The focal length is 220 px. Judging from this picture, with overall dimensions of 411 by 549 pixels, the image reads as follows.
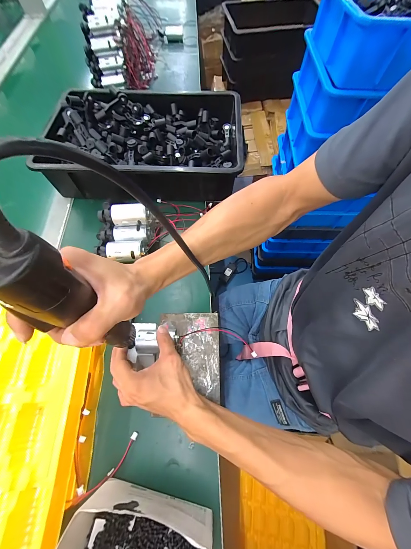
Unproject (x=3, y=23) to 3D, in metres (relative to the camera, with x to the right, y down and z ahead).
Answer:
(-0.897, -1.115, 0.978)

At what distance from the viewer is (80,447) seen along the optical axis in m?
0.286

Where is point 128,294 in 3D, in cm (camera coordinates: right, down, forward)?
(-6.1, 1.6, 17.5)

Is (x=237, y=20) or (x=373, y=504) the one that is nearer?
(x=373, y=504)

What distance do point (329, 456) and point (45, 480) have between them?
315 millimetres

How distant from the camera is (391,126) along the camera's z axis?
0.605 ft

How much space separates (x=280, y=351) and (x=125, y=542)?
333mm

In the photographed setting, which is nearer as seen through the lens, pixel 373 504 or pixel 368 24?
pixel 373 504

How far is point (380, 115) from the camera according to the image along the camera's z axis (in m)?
0.191

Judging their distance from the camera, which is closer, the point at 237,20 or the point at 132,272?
the point at 132,272

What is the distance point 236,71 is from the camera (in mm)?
952

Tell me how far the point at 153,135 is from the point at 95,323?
46.8cm

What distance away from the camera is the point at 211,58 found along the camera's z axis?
4.234 ft

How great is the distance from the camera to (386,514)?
209 mm

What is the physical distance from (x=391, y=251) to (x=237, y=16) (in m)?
1.262

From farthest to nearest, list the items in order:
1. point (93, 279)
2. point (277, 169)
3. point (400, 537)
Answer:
point (277, 169), point (400, 537), point (93, 279)

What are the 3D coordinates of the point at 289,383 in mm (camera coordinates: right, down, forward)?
(164, 212, 429)

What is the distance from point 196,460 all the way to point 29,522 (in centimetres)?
19.2

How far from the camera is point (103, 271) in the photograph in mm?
181

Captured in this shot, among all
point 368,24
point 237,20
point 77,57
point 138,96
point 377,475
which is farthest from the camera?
point 77,57

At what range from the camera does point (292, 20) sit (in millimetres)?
1050

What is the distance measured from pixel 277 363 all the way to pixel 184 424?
259 millimetres

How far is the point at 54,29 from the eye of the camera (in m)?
1.032
